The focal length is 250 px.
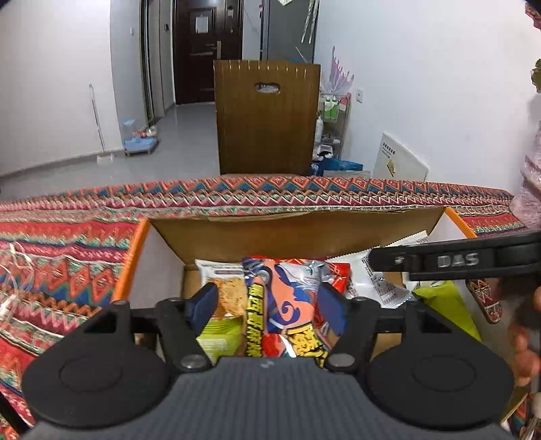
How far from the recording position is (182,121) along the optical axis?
3.063 meters

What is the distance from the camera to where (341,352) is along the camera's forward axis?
0.064 m

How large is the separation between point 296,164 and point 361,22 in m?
1.228

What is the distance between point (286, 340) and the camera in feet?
0.520

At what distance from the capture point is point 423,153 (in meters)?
0.921

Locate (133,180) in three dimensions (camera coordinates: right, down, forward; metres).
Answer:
(-1.109, -0.372, 1.830)

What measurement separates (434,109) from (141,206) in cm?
108.1

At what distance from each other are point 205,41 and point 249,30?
28.93 inches

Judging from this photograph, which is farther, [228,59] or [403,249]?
[228,59]

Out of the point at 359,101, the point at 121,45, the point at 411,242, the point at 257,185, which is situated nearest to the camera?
the point at 411,242

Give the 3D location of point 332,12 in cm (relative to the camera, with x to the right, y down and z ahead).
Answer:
(55.3, -184.5, 155.0)

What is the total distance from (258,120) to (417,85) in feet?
2.468

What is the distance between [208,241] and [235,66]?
804 millimetres

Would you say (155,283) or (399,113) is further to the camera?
(399,113)

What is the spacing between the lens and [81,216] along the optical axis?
0.306m

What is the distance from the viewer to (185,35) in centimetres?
310.8

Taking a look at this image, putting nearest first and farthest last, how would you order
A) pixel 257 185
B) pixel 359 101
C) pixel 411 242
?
pixel 411 242, pixel 257 185, pixel 359 101

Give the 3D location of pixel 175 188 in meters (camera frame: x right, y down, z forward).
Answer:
(-0.146, -0.059, 0.374)

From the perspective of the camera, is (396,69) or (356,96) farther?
(356,96)

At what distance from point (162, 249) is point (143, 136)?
8.640ft

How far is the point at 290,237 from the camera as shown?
0.237 m

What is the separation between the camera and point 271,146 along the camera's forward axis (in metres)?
0.925

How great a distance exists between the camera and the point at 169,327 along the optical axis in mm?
76
